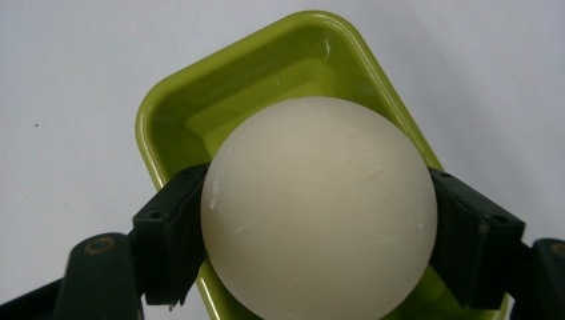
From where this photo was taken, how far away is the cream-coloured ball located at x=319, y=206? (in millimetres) 66 millimetres
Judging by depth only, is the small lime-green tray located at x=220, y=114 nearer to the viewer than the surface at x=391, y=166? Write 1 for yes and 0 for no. 0
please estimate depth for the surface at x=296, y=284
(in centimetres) 6.8 centimetres
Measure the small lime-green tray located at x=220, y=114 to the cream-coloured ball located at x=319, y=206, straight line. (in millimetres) 77 millimetres
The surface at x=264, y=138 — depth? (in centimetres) 7.0 centimetres
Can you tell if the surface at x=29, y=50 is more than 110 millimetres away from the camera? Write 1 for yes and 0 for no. 1
